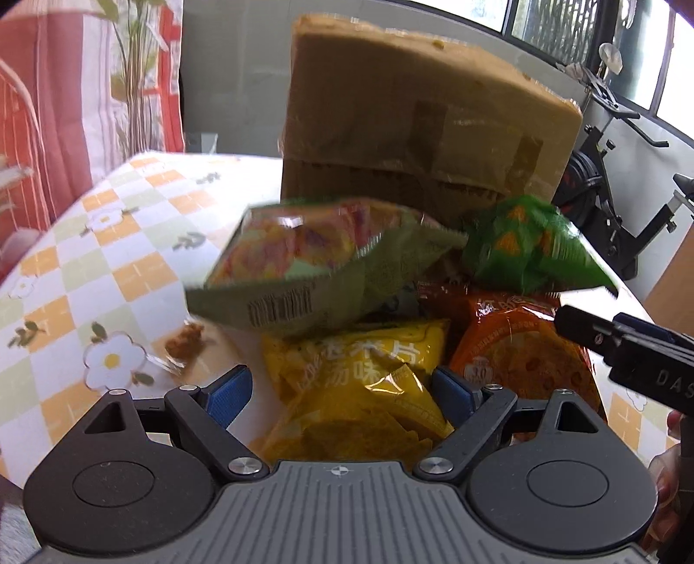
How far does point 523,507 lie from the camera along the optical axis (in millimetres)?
42

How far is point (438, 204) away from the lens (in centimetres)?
30.1

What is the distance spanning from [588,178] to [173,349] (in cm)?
177.5

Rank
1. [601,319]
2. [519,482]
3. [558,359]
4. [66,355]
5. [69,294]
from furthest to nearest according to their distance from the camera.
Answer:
[69,294], [66,355], [558,359], [601,319], [519,482]

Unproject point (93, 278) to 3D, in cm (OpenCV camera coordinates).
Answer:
(-24.4, -1.6, 25.3)

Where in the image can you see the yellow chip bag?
(347, 390)

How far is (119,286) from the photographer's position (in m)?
0.253

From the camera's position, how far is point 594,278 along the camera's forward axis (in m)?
0.181

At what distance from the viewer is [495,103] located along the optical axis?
226 mm

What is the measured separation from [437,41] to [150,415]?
0.301 meters

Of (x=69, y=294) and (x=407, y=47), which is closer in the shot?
(x=407, y=47)

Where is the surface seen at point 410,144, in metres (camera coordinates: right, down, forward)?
(0.062, -0.132, 0.259)

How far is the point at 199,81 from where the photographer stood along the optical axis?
44.26 inches

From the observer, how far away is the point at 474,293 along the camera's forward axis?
0.211m

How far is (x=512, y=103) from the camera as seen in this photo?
224 mm

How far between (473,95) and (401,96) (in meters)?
0.064

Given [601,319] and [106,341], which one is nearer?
[601,319]

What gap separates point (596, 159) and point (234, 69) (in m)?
1.767
